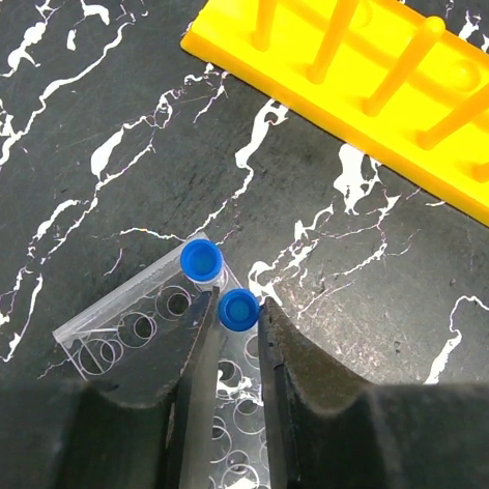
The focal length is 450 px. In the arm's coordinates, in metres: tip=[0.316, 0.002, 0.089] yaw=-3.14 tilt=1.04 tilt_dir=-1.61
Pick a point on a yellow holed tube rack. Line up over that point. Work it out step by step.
Yellow holed tube rack: pixel (430, 106)
Where the gripper would land: (236, 306)
Offset right in the image ≈ 0.100 m
Offset up in the image ≈ 0.104 m
Image right, in the arm's axes = (cos(yaw), sin(yaw)) = (cos(-3.14), sin(-3.14)) = (-1.000, -0.002)
Image up, in the arm's axes = (-sin(yaw), cos(yaw)) = (0.002, -1.000)
Move = offset right × image right + offset up × image up = 0.100 × (-1.000, -0.002) + 0.104 × (0.002, -1.000) = (-0.100, -0.104) m
New position = tip + move = (0.316, 0.002) + (-0.100, -0.104) = (0.216, -0.102) m
Distance to move = √((-0.100)² + (-0.104)²) = 0.144 m
Lined up before moving (within 0.02 m)? 0.144 ≥ 0.02, so no
